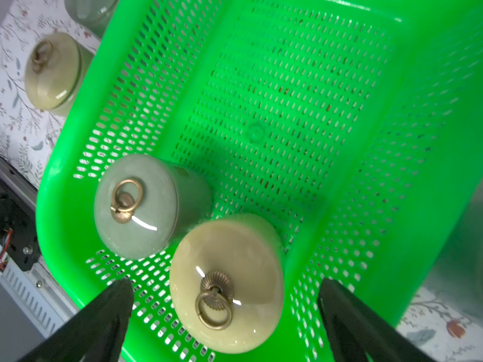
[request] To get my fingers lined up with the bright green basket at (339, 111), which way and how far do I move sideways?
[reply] Right: 115mm
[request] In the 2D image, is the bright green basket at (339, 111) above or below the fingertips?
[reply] Above
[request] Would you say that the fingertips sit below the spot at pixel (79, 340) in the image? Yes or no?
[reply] No
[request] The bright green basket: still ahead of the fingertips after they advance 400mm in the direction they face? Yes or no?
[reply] No
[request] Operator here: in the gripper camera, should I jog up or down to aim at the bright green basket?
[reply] Up
